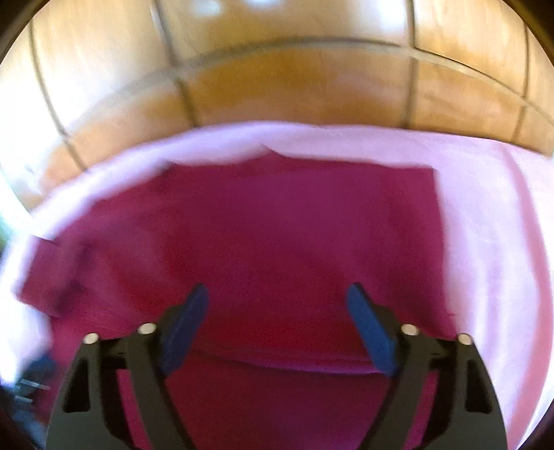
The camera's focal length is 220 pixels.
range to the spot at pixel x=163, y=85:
11 inches
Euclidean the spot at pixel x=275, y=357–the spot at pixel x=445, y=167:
11 inches
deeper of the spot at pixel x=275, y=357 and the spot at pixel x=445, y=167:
the spot at pixel x=445, y=167
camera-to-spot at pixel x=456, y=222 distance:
6 inches
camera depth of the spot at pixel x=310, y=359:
4 inches
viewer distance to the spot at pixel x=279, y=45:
9 inches
